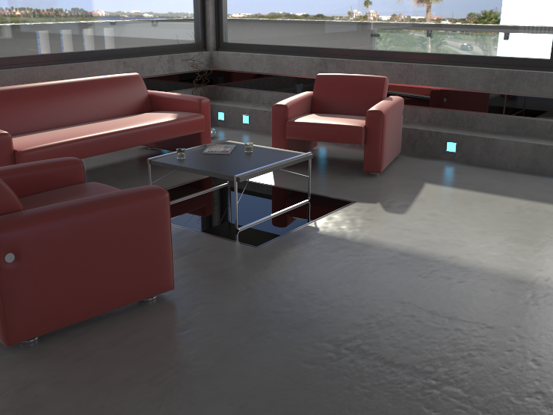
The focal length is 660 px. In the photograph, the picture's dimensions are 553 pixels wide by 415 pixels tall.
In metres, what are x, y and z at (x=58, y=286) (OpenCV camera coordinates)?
(-1.12, 0.40, 3.38)

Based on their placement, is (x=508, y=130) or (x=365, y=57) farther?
(x=365, y=57)

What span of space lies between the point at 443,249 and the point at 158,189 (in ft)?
6.97

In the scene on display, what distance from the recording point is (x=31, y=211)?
331 cm

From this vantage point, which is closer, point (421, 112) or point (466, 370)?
point (466, 370)

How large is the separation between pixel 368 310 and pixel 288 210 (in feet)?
6.35

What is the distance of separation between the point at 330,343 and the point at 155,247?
113 centimetres

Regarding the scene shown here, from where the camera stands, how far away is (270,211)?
5531mm

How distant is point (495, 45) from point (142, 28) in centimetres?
433

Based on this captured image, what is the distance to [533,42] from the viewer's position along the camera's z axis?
706cm

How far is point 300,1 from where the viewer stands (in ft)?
28.3

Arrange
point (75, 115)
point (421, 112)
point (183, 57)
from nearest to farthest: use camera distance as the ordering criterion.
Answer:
point (75, 115) → point (421, 112) → point (183, 57)

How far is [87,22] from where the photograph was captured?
7.89m

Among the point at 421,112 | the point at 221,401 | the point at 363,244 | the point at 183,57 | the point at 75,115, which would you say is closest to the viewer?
the point at 221,401

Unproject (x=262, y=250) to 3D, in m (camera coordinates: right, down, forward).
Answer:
(-0.10, 0.30, 4.68)

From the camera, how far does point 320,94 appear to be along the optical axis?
7.38 m

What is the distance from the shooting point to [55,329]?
3.43 metres

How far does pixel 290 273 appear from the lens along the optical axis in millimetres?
4283

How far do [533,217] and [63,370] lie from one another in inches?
154

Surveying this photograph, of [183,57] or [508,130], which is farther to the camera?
[183,57]

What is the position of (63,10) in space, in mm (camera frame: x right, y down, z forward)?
(-2416, -2231, 7600)

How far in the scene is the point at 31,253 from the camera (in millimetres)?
3237

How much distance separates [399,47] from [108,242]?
545 cm
